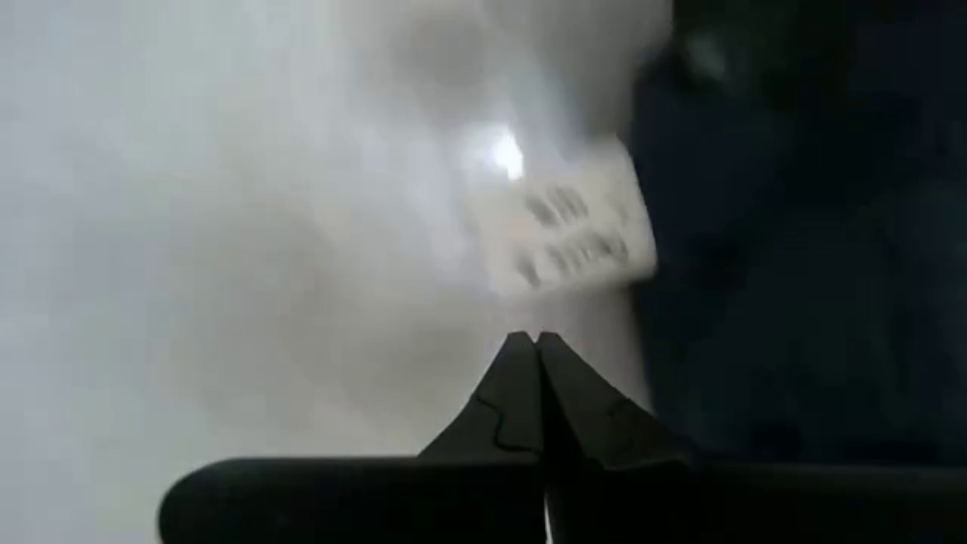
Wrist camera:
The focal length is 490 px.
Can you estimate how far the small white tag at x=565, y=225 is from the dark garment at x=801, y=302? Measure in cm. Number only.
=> 7.4
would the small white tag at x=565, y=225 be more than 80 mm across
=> nope
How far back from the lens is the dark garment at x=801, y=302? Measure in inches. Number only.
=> 5.7
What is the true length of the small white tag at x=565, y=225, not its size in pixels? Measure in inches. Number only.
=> 2.1
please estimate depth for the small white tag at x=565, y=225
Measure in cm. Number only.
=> 15.2
